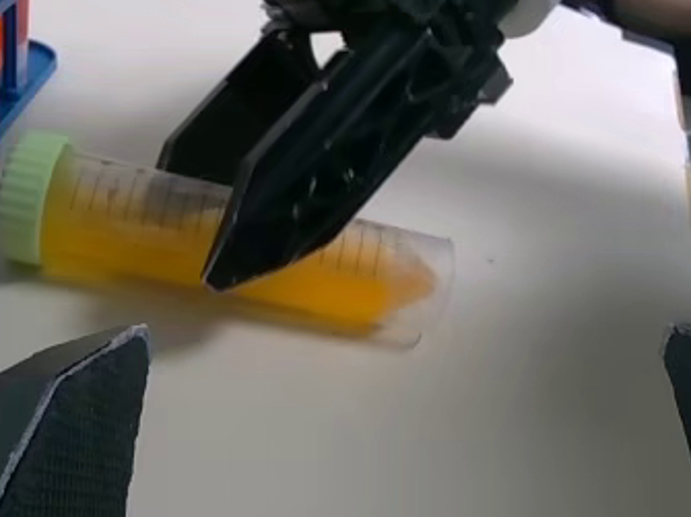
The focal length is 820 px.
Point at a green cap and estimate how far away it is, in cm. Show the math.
Position in the image: (31, 161)
Edges: (10, 257), (41, 131)
Apparent size = √((41 - 10)² + (257 - 131)²) = 130 px
Real size ≈ 3.4 cm
Distance = focal length × real size / apparent size = 820 × 3.4 / 130 = 21.4 cm
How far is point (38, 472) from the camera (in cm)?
6.9
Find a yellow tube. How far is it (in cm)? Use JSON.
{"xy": [81, 215], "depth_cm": 21.3}
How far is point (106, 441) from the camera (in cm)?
8.7
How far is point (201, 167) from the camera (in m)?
0.239
